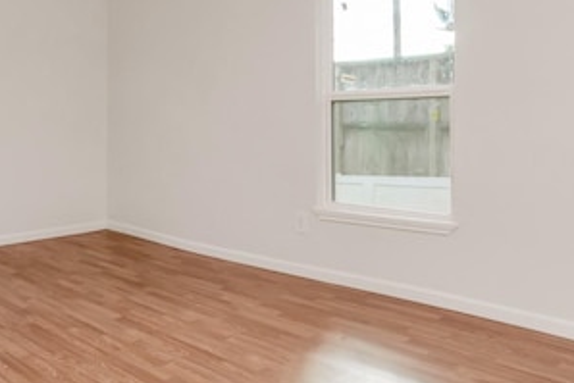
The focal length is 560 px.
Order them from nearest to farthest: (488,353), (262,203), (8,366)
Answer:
1. (8,366)
2. (488,353)
3. (262,203)

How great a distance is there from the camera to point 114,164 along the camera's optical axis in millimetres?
5586

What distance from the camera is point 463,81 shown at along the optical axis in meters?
3.56

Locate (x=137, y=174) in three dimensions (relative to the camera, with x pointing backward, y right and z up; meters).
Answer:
(-5.38, -1.47, 0.17)

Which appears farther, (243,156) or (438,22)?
(243,156)

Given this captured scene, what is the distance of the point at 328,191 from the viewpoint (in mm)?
4231

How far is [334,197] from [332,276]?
1.80 ft

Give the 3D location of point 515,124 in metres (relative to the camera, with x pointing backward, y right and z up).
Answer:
(-3.42, 1.21, 0.40)

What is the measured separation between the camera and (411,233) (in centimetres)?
383

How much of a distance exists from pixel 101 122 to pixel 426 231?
3411 millimetres

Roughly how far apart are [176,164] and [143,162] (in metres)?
0.46

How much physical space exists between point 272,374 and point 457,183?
1.67 m

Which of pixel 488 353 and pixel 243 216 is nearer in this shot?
pixel 488 353

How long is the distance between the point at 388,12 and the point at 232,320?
224cm

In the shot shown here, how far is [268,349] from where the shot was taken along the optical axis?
2937 mm

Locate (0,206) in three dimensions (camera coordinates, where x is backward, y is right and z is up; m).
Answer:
(-4.74, -2.58, -0.16)

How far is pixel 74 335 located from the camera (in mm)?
2910

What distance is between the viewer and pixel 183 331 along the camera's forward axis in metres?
3.08

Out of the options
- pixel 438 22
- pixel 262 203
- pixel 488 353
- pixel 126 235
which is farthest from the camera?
pixel 126 235

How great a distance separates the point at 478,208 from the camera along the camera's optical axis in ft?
11.7

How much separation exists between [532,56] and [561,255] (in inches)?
41.3

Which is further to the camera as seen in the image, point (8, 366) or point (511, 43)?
point (511, 43)

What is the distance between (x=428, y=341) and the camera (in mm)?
3191
